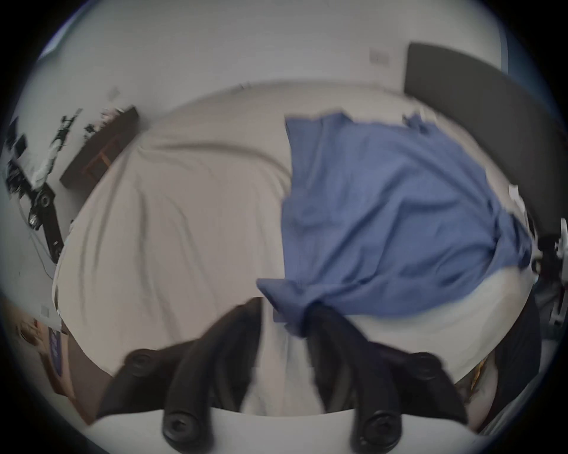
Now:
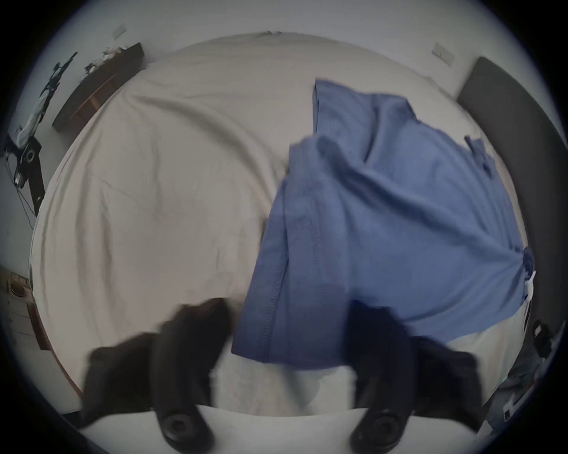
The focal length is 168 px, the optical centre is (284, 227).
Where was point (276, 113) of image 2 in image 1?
[269, 142]
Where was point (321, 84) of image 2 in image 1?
[289, 122]
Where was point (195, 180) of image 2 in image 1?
[239, 173]
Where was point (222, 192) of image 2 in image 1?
[255, 174]
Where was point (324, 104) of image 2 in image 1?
[293, 132]
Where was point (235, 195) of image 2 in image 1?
[261, 173]
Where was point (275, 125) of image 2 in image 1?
[270, 147]
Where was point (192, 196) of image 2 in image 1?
[240, 178]
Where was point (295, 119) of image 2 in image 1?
[280, 142]
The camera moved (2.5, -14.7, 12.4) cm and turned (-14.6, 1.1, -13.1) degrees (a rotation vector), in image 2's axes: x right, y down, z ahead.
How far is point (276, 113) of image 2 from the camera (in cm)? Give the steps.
In image 1: (269, 142)
Lens distortion: too large to triangulate
Estimated depth ≈ 17.0 cm
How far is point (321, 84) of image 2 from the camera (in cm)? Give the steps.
In image 1: (289, 122)
Lens distortion: too large to triangulate
Estimated depth ≈ 20.9 cm
